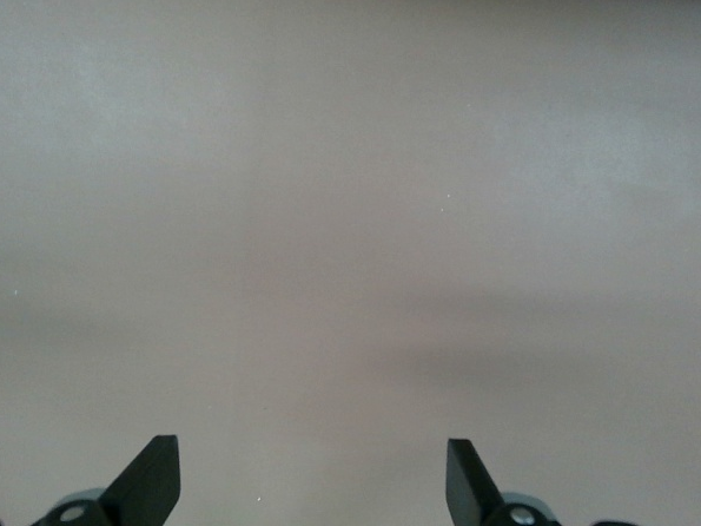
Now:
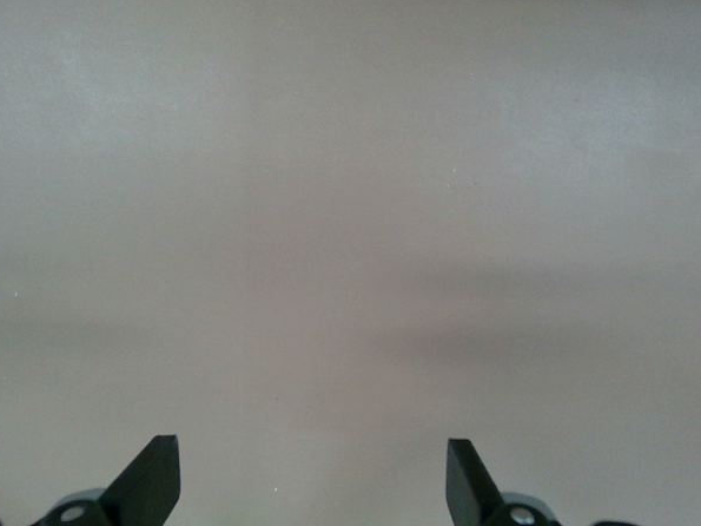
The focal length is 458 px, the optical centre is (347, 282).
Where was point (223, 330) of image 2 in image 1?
[216, 339]
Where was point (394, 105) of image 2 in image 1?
[394, 131]
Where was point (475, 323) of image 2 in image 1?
[462, 344]
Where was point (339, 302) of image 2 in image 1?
[332, 317]
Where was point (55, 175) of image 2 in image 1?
[64, 179]
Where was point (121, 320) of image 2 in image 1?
[118, 323]
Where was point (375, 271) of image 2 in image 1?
[368, 289]
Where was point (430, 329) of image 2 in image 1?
[419, 348]
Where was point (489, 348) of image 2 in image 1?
[475, 369]
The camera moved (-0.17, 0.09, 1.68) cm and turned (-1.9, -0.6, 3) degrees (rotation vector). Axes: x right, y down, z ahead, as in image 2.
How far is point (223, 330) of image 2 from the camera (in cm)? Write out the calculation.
In image 1: (216, 339)
Lens distortion: small
Without the rotation = (216, 339) rotated by (1.9, 0.6, -3) degrees = (224, 330)
Disparity in x = 224 - 223 = 1 px, too small to triangulate
Depth ~ 57.6 cm
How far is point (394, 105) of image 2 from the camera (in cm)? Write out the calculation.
In image 1: (394, 131)
Lens distortion: small
Without the rotation = (394, 131) rotated by (1.9, 0.6, -3) degrees = (391, 111)
Disparity in y = 111 - 105 = 6 px, too small to triangulate
Depth ~ 52.2 cm
